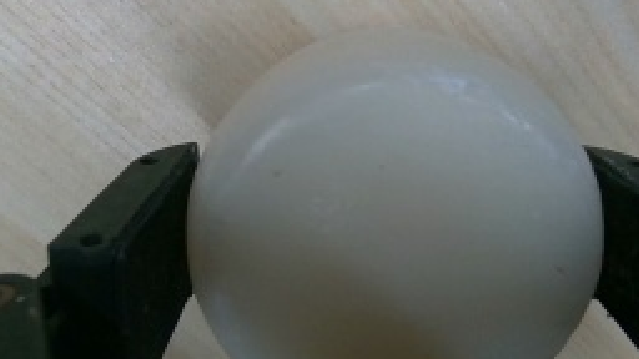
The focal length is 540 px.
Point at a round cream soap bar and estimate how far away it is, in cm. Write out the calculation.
Pixel: (395, 225)
Endpoints: (188, 226), (600, 226)
Span in pixels = 600 - 188 = 412 px
Real span: about 5.5 cm
Depth = focal length * real span / span in pixels = 540 * 5.5 / 412 = 7.2 cm
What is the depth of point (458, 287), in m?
0.070
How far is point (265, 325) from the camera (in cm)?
7.2
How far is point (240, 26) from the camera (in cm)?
11.3
